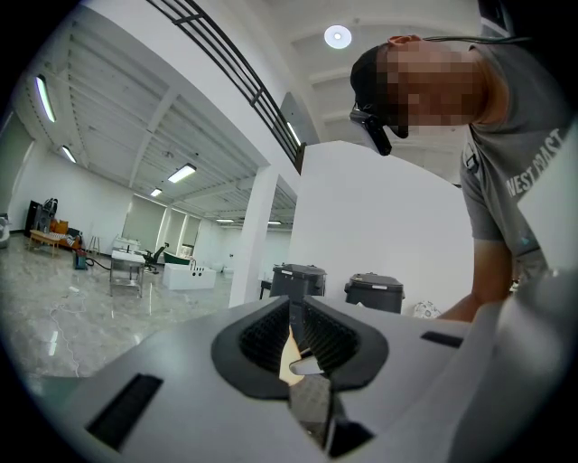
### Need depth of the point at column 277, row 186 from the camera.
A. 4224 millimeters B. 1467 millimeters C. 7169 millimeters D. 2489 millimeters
D

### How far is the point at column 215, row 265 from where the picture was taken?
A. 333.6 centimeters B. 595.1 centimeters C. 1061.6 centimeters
B

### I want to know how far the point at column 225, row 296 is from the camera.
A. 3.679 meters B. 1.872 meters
A

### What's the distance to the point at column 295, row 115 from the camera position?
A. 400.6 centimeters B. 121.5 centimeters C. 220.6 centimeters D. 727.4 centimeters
A

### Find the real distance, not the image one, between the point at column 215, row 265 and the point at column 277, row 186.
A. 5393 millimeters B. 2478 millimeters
A

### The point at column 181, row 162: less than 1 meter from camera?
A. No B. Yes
A

